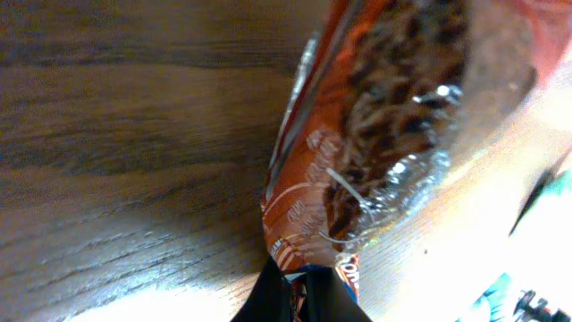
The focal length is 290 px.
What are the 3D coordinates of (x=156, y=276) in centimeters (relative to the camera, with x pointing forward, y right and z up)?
(6.8, -3.0, -2.8)

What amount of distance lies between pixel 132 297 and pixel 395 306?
7.42 inches

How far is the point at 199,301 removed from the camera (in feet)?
0.27

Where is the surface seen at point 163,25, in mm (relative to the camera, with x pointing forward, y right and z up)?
(45, -19, 21)

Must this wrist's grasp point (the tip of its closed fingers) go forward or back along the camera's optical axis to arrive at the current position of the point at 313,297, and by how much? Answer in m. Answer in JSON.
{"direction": "back", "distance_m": 0.035}

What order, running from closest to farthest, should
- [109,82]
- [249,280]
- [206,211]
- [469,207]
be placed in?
1. [109,82]
2. [206,211]
3. [249,280]
4. [469,207]

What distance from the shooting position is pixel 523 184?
0.26 metres

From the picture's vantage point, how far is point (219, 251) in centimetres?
7.6

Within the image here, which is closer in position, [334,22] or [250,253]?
[334,22]

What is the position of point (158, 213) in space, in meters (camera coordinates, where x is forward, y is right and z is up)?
(0.060, -0.026, -0.011)

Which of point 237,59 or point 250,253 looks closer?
point 237,59

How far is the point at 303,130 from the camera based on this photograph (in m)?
0.07

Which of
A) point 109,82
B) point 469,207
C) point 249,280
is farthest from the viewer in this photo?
point 469,207

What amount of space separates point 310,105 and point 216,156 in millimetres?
25

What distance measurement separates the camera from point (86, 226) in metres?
0.05

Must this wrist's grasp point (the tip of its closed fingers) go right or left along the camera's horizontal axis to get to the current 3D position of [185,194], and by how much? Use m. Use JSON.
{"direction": "left", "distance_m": 0.021}

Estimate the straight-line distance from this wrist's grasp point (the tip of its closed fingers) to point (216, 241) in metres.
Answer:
0.03

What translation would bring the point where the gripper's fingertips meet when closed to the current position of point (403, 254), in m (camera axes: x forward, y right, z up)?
(0.068, 0.068, -0.018)

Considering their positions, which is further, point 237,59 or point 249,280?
point 249,280

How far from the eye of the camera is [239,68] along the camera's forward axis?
55mm

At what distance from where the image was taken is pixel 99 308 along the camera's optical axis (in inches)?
2.47

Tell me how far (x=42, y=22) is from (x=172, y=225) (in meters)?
0.04

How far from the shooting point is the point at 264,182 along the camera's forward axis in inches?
2.87

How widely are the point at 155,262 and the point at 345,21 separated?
0.226ft

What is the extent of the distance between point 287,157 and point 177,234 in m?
0.03

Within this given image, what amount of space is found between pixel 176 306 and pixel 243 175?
41 mm

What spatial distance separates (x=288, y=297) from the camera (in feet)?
0.21
